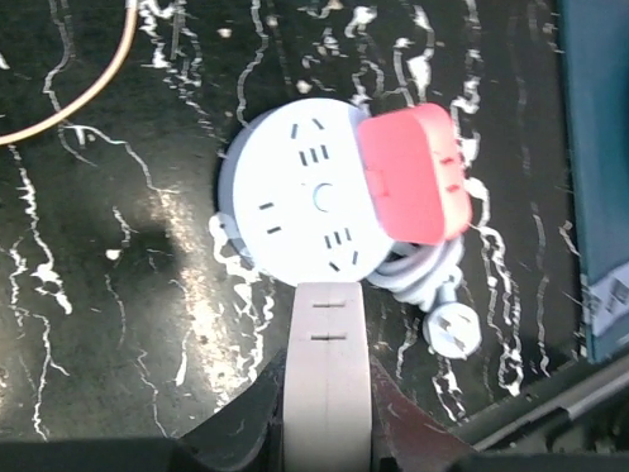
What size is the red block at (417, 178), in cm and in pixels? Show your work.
Real size ≈ 6.5 cm
Edges: (401, 108), (432, 244)
Apparent size = √((432 - 401)² + (244 - 108)²) = 139 px
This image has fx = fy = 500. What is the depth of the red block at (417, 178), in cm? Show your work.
Depth = focal length · real size / apparent size = 500 · 6.5 / 139 = 23.4 cm
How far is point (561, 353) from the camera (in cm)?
42.0
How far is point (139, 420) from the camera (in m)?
0.268
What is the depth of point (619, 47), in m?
0.376
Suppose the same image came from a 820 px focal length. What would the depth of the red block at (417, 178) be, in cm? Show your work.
Depth = focal length · real size / apparent size = 820 · 6.5 / 139 = 38.3 cm
